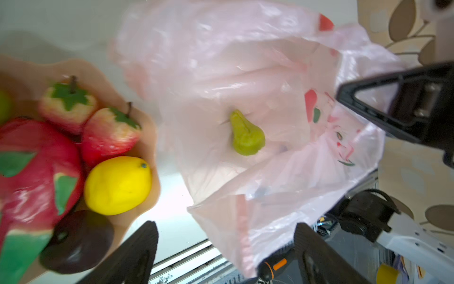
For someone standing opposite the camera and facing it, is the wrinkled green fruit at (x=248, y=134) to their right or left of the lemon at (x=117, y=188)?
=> left
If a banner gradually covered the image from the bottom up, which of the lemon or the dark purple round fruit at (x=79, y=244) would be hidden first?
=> the dark purple round fruit
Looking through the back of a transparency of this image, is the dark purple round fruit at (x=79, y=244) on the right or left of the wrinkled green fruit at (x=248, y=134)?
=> right
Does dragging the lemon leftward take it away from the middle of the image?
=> yes
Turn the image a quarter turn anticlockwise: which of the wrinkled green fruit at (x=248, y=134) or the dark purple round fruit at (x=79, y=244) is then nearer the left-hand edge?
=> the wrinkled green fruit
